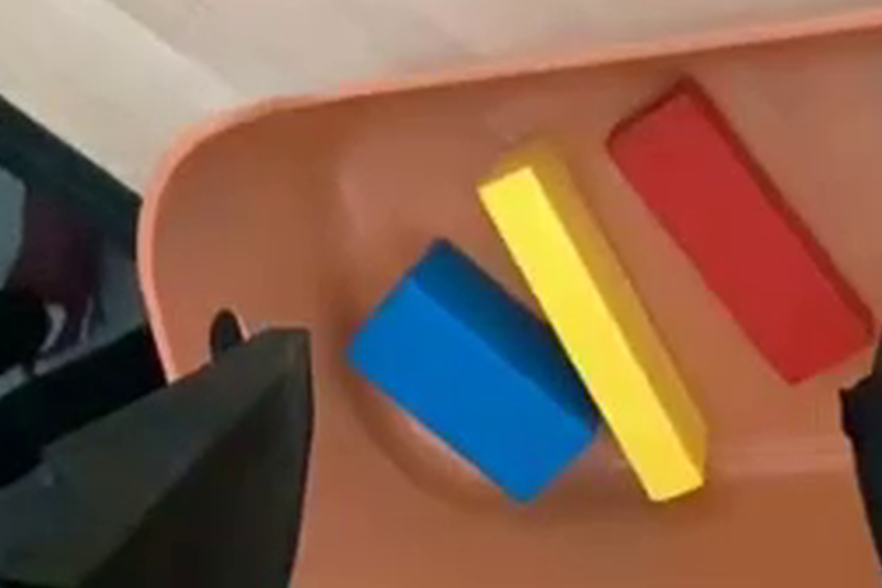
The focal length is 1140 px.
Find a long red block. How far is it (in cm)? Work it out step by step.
Pixel: (736, 229)
Edge pixels: (699, 272), (789, 205)
Apparent size = √((789 − 699)² + (272 − 205)²) = 112 px
Physical size ≈ 2.6 cm
Depth = focal length × physical size ÷ apparent size = 1140 × 2.6 ÷ 112 = 26.5 cm
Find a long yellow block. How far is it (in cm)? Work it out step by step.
Pixel: (589, 323)
Edge pixels: (508, 158), (695, 490)
Apparent size = √((695 − 508)² + (490 − 158)²) = 381 px
Physical size ≈ 9.5 cm
Depth = focal length × physical size ÷ apparent size = 1140 × 9.5 ÷ 381 = 28.4 cm
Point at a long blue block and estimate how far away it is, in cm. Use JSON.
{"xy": [474, 369], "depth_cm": 27.8}
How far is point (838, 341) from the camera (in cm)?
27.4
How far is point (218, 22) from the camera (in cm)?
30.1
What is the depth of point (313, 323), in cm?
29.0
